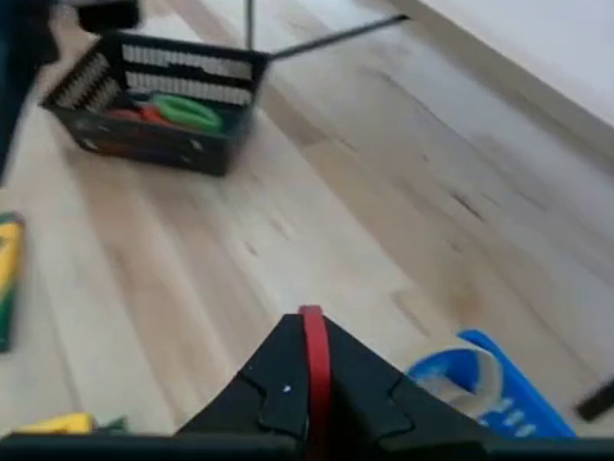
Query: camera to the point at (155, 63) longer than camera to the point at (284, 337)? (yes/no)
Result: yes
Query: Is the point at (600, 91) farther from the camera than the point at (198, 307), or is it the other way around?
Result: the point at (198, 307)
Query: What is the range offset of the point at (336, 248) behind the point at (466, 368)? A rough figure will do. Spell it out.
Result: one hundred millimetres
